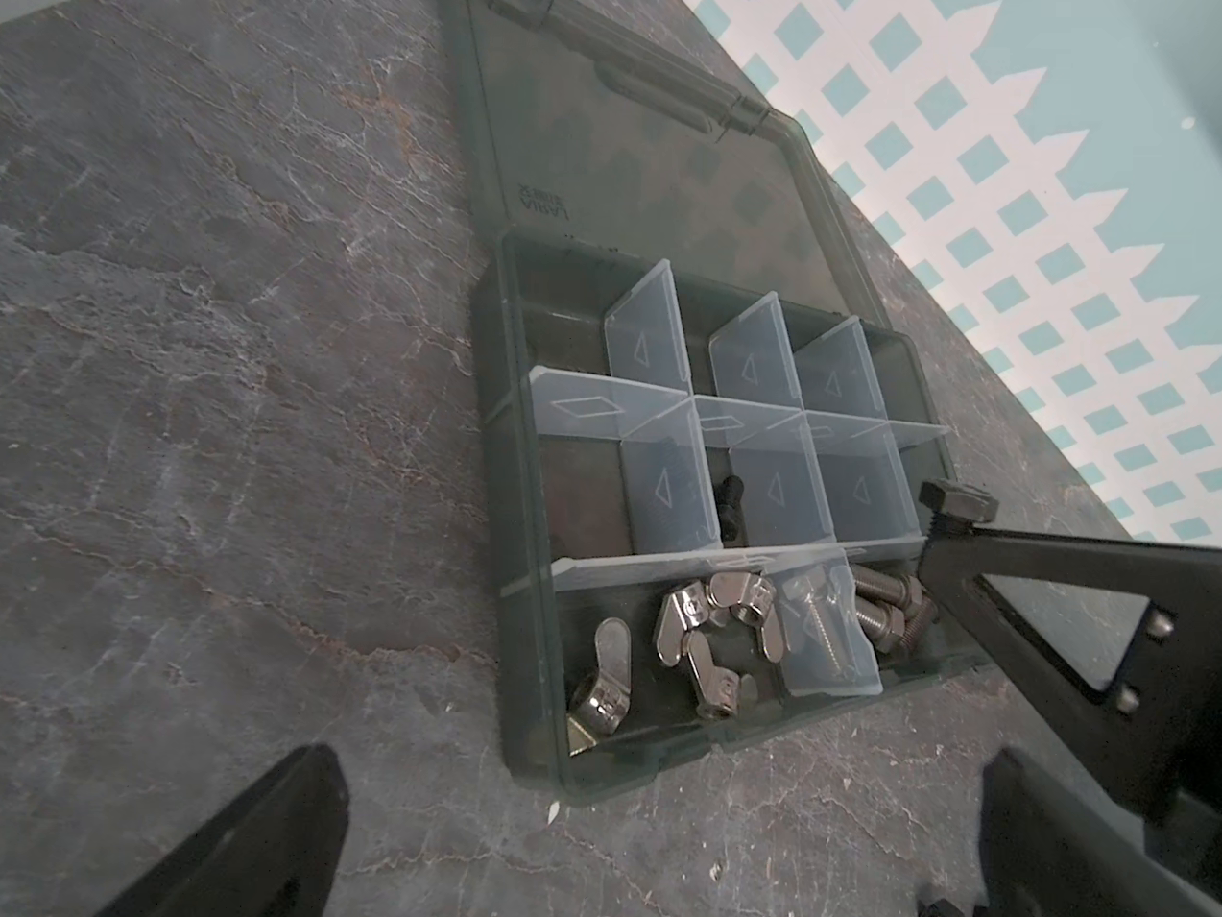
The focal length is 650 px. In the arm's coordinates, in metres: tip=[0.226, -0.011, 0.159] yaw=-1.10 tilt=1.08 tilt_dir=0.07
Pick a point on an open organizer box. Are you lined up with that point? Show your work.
Open organizer box: pixel (517, 563)
Spot straight below the gripper: (358, 790)
Gap right in the image ≈ 0.031 m
Gap up in the image ≈ 0.065 m
Image right, in the arm's axes = (cos(yaw), sin(yaw)) = (cos(-1.10), sin(-1.10)) = (0.454, -0.891)
Image up, in the arm's axes = (-sin(yaw), cos(yaw)) = (0.891, 0.454)
Move = gap right * image right + gap up * image up = 0.031 * (0.454, -0.891) + 0.065 * (0.891, 0.454) = (0.072, 0.002) m
Goal = tip + move = (0.226, -0.011) + (0.072, 0.002) = (0.298, -0.009) m
Distance to move = sqrt(0.072^2 + 0.002^2) = 0.072 m
Lined up (within 0.02 m)? 0.072 >= 0.02, so no
